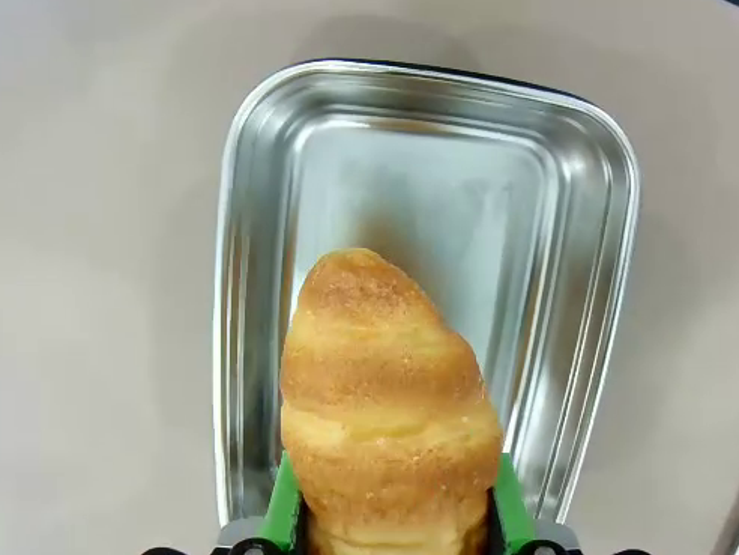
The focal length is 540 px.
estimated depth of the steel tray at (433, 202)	8 inches
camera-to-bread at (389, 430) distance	4 inches
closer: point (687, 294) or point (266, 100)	point (266, 100)
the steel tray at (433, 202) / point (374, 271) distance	4 inches
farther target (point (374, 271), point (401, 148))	point (401, 148)
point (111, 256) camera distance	9 inches
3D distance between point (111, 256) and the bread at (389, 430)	6 inches
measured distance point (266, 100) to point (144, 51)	3 inches
